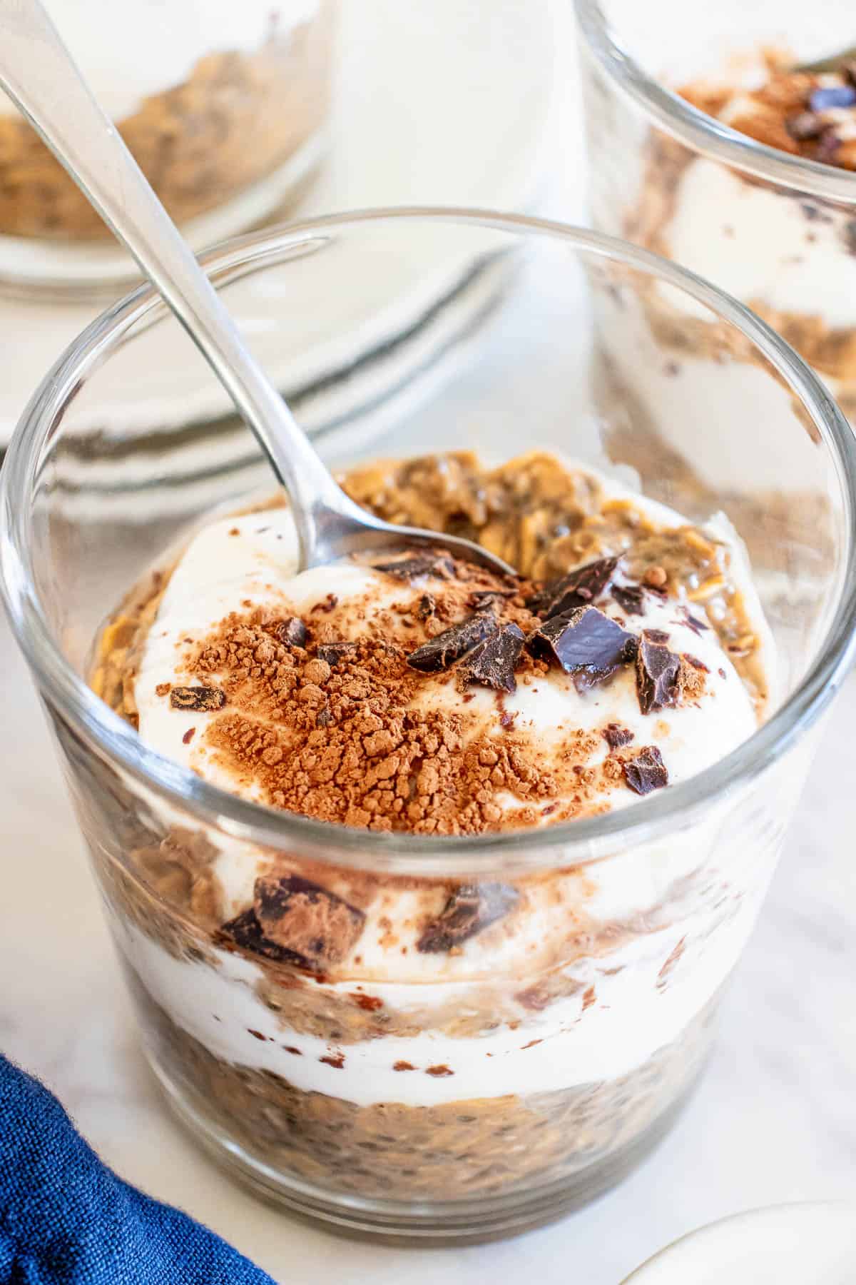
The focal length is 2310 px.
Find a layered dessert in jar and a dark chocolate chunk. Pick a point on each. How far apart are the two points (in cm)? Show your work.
Layered dessert in jar: at (453, 756), depth ≈ 23.7 cm
Dark chocolate chunk: at (584, 644), depth ≈ 24.7 cm
Difference in the image plane ≈ 1.8 cm
Depth difference = 24.7 - 23.7 = 1.0 cm
Straight-line distance = sqrt(difference in the image plane^2 + depth difference^2) = sqrt(1.8^2 + 1.0^2) = 2.1 cm
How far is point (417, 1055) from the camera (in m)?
0.23
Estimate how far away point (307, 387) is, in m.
0.33
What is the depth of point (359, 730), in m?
0.24
